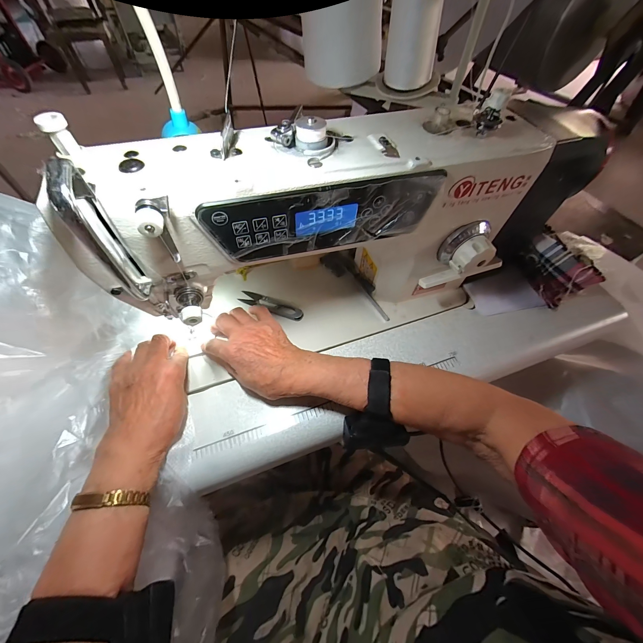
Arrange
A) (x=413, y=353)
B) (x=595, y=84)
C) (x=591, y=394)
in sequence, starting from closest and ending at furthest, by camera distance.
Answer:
(x=413, y=353)
(x=591, y=394)
(x=595, y=84)

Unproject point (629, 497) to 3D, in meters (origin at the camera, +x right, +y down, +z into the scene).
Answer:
(0.193, 0.110, 0.174)

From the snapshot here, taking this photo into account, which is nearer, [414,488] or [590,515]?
[590,515]

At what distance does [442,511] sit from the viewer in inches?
16.56

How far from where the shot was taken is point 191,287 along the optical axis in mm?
262

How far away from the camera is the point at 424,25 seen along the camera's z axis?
43.6 centimetres

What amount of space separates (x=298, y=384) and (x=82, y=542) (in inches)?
7.93

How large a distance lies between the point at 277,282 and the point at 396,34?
0.46 m

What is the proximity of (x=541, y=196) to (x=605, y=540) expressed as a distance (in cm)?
37.2

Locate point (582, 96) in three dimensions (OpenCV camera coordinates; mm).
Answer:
(1082, -932, 1146)

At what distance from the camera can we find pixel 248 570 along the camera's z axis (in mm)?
417

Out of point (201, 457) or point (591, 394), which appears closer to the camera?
point (201, 457)

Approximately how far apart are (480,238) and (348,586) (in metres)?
0.44

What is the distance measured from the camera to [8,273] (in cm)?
25.1

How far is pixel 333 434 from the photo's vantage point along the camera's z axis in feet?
1.07

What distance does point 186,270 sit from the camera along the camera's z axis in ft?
0.80

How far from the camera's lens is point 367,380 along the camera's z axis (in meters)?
0.29

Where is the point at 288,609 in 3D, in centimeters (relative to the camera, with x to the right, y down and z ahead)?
(-4.4, 38.8, 37.2)

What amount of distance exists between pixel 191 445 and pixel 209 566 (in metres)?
0.14

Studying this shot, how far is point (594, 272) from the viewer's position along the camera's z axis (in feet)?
1.17

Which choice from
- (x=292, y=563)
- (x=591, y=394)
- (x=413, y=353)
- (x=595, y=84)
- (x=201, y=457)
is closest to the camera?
(x=201, y=457)

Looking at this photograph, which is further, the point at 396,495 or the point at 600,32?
the point at 600,32

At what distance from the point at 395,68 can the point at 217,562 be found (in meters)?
0.79
